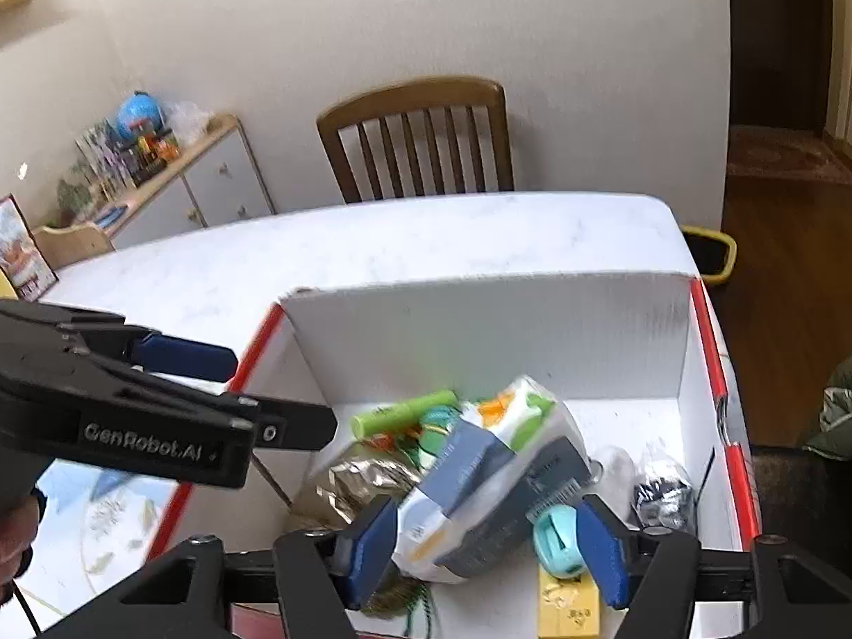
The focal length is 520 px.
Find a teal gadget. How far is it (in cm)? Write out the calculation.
Position in the image: (557, 540)
Edge pixels: (551, 506), (564, 580)
Size in pixels = sqrt((564 - 551)^2 + (580 - 506)^2) = 75 px
Physical size: about 3.8 cm
Distance from the camera = focal length * physical size / size in pixels = 520 * 3.8 / 75 = 26.3 cm
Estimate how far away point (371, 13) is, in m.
0.986
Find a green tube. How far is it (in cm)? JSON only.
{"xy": [402, 414], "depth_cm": 34.7}
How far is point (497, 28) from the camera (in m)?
1.003
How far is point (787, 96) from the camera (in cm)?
220.9
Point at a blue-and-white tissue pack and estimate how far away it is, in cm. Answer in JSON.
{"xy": [485, 474], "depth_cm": 23.8}
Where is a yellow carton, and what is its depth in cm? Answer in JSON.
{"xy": [569, 613], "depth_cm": 23.9}
